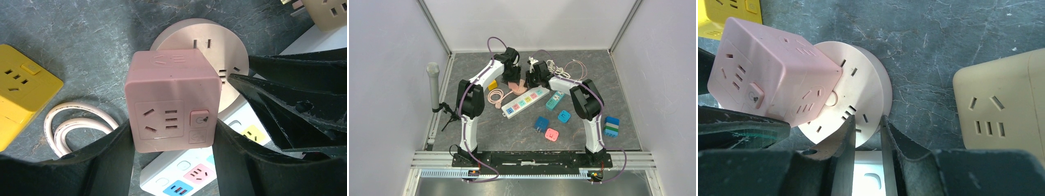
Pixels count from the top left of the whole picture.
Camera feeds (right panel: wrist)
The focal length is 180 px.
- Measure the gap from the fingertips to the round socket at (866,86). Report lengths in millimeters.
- 27 millimeters
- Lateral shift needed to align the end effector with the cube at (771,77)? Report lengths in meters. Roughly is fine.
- left 0.06 meters
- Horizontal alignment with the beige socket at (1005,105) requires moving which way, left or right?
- right
